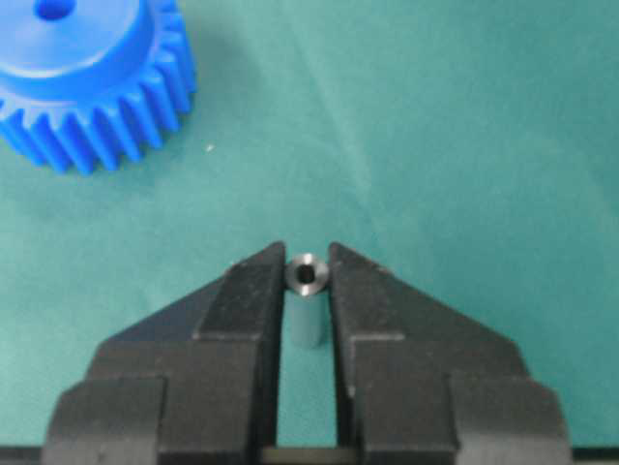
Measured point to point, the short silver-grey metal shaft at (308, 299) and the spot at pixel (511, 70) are 0.153 metres apart.
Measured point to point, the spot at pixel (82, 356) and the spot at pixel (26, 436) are 0.028 metres apart.
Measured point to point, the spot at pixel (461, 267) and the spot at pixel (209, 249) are 0.087 metres apart.
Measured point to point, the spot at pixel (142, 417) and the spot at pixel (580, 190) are 0.193 metres apart.
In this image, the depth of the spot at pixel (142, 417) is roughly 0.078 metres.
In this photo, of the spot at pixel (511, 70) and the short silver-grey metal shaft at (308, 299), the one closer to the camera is the short silver-grey metal shaft at (308, 299).
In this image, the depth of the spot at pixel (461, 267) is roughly 0.213 metres.
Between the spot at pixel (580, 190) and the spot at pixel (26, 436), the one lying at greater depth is the spot at pixel (580, 190).
